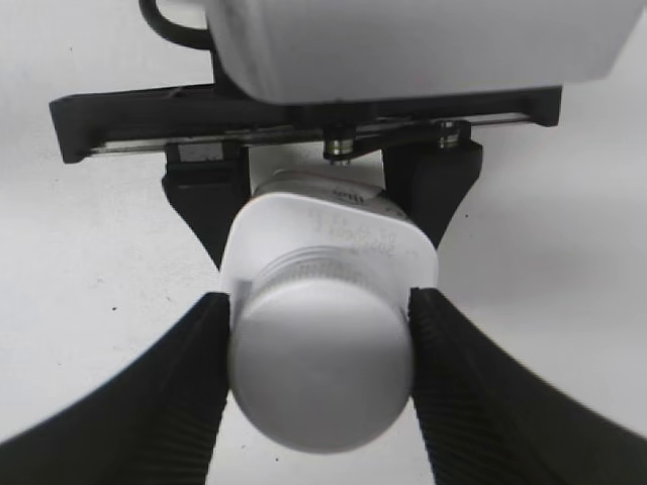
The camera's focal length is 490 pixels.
- What's the depth to the spot at (124, 405)? Roughly is fine.
- approximately 0.07 m
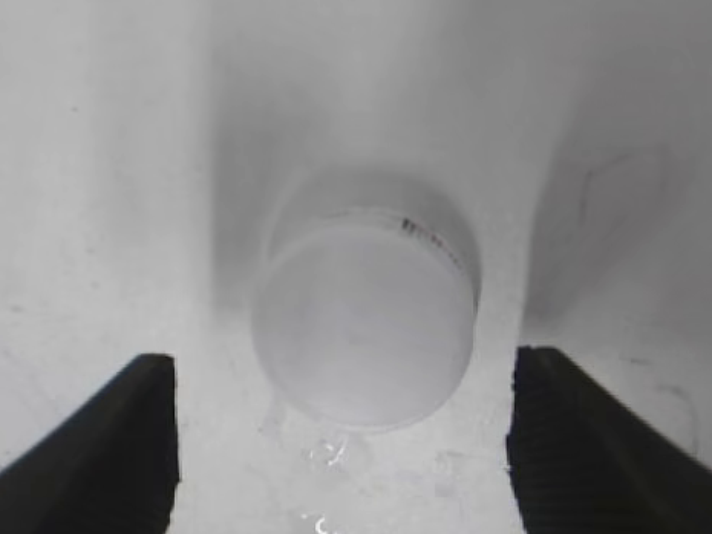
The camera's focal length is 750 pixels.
- What's the depth to the spot at (29, 42)? Roughly is fine.
- approximately 0.13 m
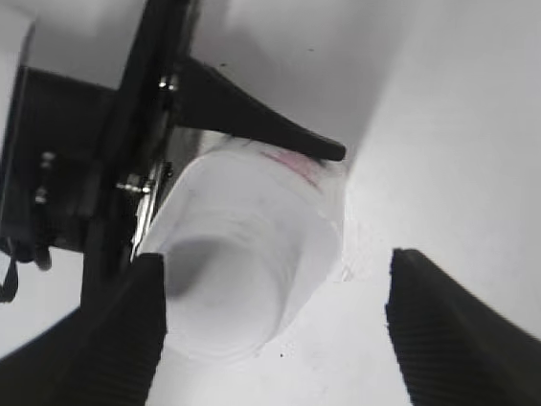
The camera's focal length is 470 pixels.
- What's the depth to the spot at (214, 383)? Roughly is fine.
- approximately 0.29 m
